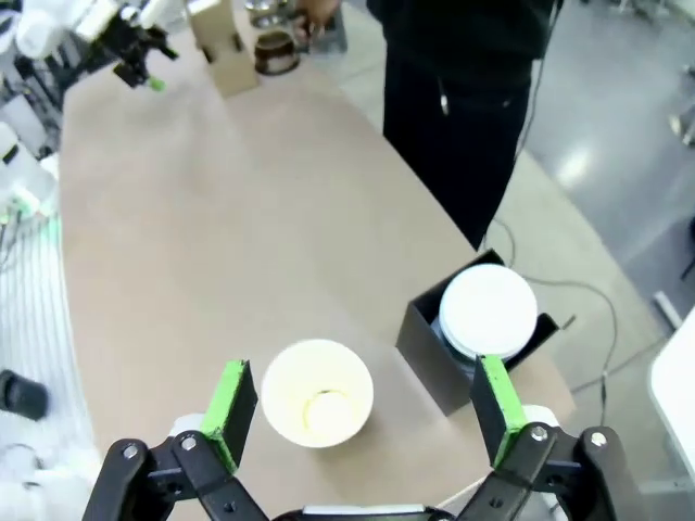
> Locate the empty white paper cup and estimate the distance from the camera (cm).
(317, 394), 40.1 centimeters
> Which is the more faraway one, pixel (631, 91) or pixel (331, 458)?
pixel (631, 91)
